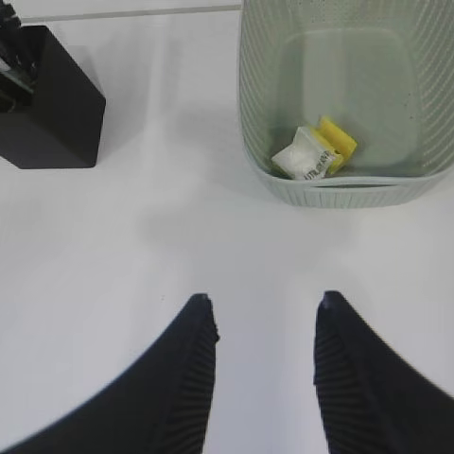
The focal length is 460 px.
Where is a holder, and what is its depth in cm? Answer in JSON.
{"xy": [53, 132], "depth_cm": 35.7}
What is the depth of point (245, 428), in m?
0.340
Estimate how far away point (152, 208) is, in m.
0.403
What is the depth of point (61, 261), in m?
0.396
